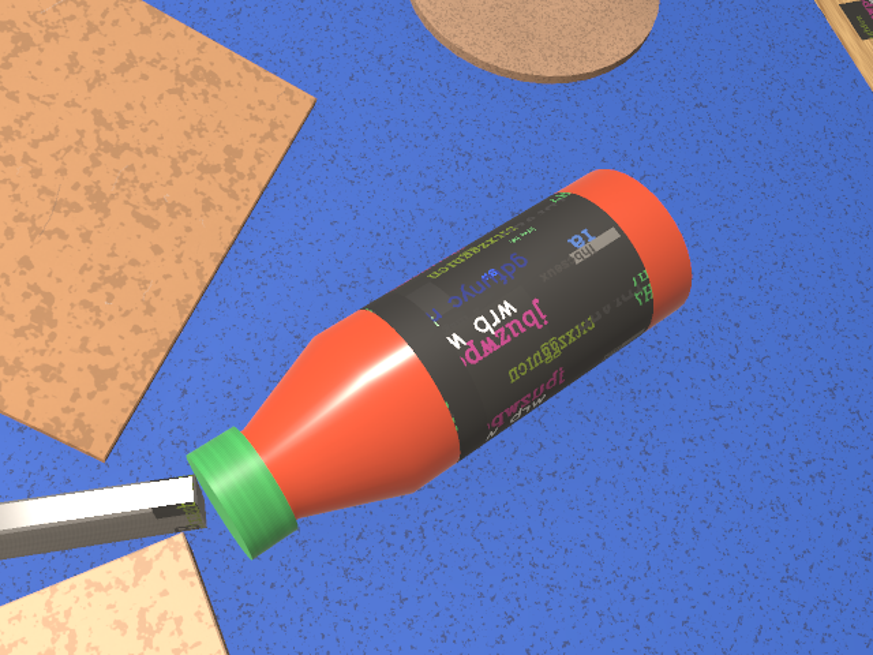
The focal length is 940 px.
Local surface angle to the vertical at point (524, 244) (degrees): 68 deg
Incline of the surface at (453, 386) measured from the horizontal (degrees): 30 deg
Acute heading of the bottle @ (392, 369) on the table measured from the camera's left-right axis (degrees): 37 deg
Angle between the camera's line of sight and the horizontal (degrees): 63 deg
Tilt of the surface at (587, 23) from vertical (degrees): 90 deg
